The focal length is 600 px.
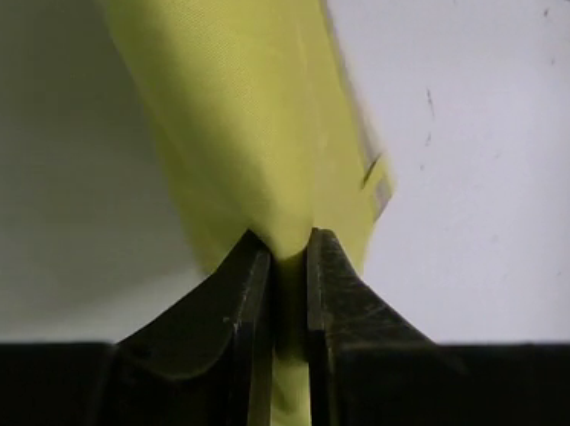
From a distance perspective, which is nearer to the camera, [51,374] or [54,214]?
[51,374]

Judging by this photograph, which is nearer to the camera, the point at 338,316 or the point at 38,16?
the point at 338,316

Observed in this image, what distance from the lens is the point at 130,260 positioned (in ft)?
1.059

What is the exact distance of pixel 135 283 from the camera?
12.85 inches

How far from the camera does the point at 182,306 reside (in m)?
0.096

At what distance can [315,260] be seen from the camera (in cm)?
11.8

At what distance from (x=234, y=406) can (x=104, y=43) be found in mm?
263

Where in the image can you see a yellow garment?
[216, 11]

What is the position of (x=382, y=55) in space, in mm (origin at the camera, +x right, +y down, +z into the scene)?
(68, -109, 403)

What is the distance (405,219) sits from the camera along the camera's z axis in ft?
1.441

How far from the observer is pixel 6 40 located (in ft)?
0.892

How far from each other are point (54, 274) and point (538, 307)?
0.445 metres

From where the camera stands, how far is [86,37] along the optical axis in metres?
0.291

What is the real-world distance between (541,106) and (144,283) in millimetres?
388

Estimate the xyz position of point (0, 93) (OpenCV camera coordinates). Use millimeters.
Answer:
(-129, -54, 274)

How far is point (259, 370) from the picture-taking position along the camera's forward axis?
0.092 meters

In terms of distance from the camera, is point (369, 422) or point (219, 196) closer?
point (369, 422)

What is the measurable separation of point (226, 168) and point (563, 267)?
0.546m
